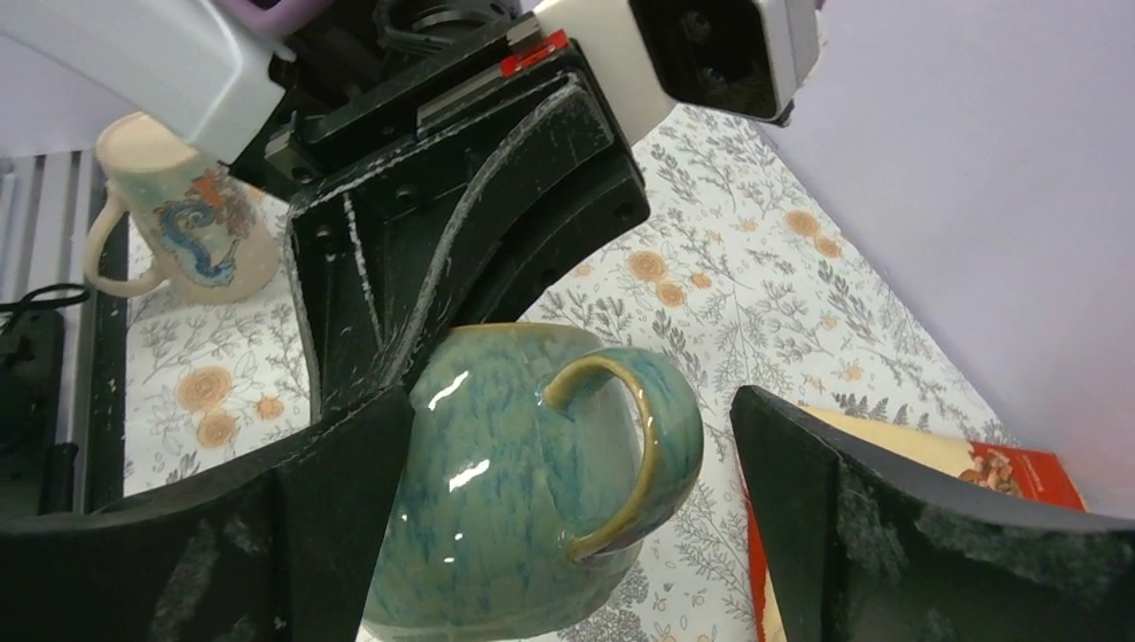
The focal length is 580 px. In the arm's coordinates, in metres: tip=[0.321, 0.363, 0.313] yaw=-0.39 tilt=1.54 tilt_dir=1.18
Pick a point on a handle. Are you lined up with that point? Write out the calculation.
Handle: at (664, 395)
Going straight down, the gripper lands at: (568, 403)
Error right in the image ≈ 0.021 m
Error up in the image ≈ -0.007 m
Image right, in the arm's axes = (cos(yaw), sin(yaw)) = (cos(-0.39), sin(-0.39)) = (0.925, -0.380)
Image up, in the arm's axes = (-sin(yaw), cos(yaw)) = (0.380, 0.925)
Move = error right × image right + error up × image up = 0.021 × (0.925, -0.380) + (-0.007) × (0.380, 0.925) = (0.017, -0.014) m
New position = tip + move = (0.321, 0.363) + (0.017, -0.014) = (0.338, 0.349) m
Length of the move = √(0.017² + (-0.014)²) = 0.022 m
Lined up (within 0.02 m)? 0.022 ≥ 0.02, so no
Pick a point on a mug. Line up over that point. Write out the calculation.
Mug: at (202, 230)
Going straight down, the gripper lands at: (568, 403)
Error right in the image ≈ -0.263 m
Error up in the image ≈ 0.254 m
Image right, in the arm's axes = (cos(yaw), sin(yaw)) = (cos(-0.39), sin(-0.39)) = (0.925, -0.380)
Image up, in the arm's axes = (-sin(yaw), cos(yaw)) = (0.380, 0.925)
Move = error right × image right + error up × image up = -0.263 × (0.925, -0.380) + 0.254 × (0.380, 0.925) = (-0.147, 0.335) m
New position = tip + move = (0.321, 0.363) + (-0.147, 0.335) = (0.174, 0.698) m
Length of the move = √((-0.147)² + 0.335²) = 0.366 m
Lined up before the move (within 0.02 m)? 0.366 ≥ 0.02, so no
